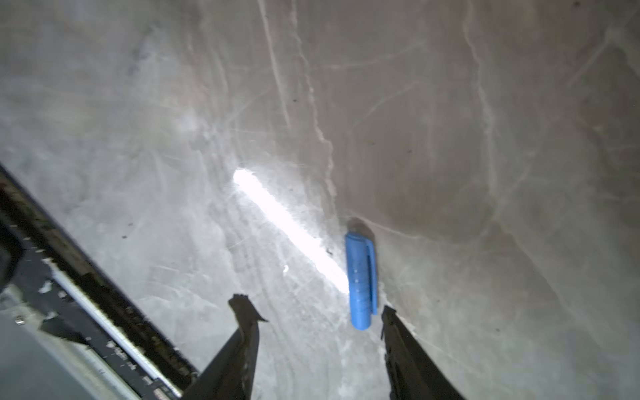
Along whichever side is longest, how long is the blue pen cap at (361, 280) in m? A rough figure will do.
0.06 m
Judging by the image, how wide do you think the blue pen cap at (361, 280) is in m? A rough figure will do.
0.02 m
